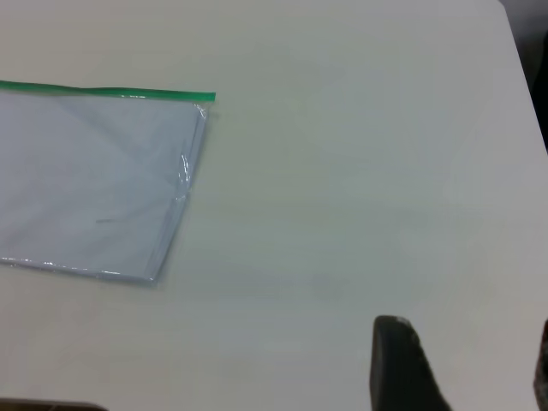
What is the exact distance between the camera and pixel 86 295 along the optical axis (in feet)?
1.66

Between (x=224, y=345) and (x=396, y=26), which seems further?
(x=396, y=26)

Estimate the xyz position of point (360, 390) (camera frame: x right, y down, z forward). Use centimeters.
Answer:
(8.0, 15.8, 45.6)

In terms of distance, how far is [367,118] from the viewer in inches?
24.13

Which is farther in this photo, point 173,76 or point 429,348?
point 173,76

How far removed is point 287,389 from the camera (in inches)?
18.01

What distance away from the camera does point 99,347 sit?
1.572ft

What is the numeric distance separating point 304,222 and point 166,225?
144 mm

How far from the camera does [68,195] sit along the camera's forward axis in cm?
56.6

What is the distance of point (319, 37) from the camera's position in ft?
2.25

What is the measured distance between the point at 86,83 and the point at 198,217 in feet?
0.81

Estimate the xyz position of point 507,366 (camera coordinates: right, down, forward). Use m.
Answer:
(0.210, 0.138, 0.463)

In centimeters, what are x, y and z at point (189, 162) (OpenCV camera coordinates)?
(-9.0, -5.4, 58.6)

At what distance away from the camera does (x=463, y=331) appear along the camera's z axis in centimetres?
48.0

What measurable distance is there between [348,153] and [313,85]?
0.363 feet

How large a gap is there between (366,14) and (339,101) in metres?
0.16

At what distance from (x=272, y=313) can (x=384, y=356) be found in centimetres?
39.4

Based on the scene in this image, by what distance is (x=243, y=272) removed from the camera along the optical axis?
0.51 metres

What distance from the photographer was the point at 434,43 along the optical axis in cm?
67.5

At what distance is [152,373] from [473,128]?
43.4 centimetres

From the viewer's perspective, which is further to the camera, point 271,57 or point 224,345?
point 271,57
